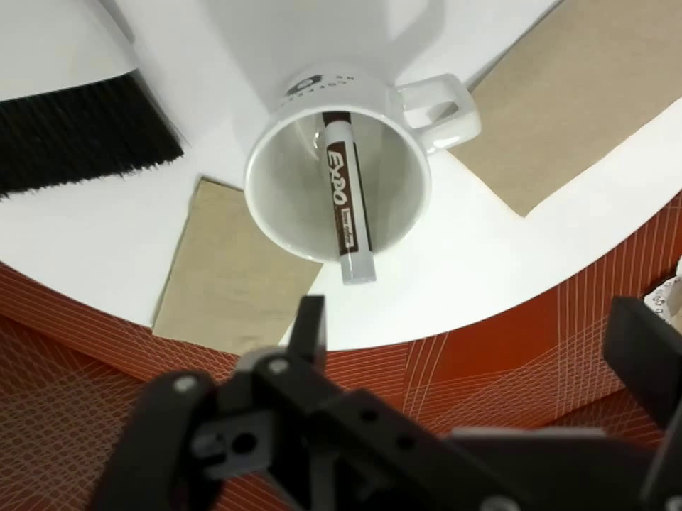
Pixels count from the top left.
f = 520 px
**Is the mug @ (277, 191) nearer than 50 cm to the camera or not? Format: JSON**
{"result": true}

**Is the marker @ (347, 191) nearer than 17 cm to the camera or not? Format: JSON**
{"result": false}

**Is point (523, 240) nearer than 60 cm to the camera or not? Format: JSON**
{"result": true}

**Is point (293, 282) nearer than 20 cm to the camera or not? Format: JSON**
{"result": false}

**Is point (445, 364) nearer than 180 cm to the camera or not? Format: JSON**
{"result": true}

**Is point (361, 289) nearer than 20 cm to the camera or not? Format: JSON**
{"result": false}

